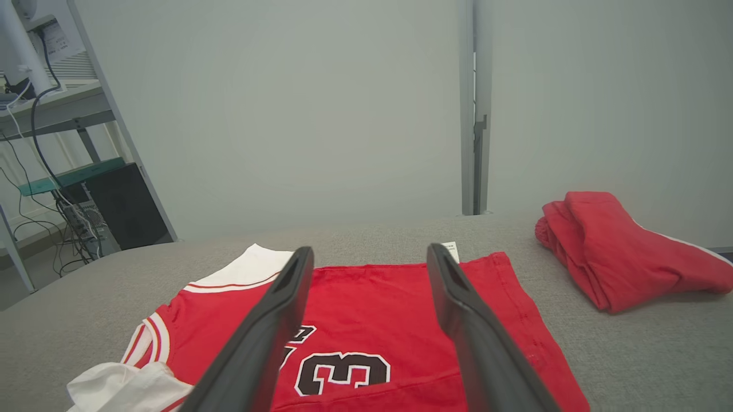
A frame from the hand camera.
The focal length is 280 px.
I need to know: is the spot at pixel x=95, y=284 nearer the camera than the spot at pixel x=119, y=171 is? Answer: Yes
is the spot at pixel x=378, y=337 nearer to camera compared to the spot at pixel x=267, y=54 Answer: Yes
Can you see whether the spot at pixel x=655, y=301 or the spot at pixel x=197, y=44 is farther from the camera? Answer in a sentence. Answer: In this photo, of the spot at pixel x=655, y=301 and the spot at pixel x=197, y=44, the more distant one is the spot at pixel x=197, y=44.
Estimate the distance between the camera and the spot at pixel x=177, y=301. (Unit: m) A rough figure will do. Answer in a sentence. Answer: In camera coordinates, the spot at pixel x=177, y=301 has a depth of 0.36 meters.
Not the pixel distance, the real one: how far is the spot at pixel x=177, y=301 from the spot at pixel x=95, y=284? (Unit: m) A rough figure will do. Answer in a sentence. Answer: The actual distance between the spot at pixel x=177, y=301 and the spot at pixel x=95, y=284 is close to 0.27 meters.
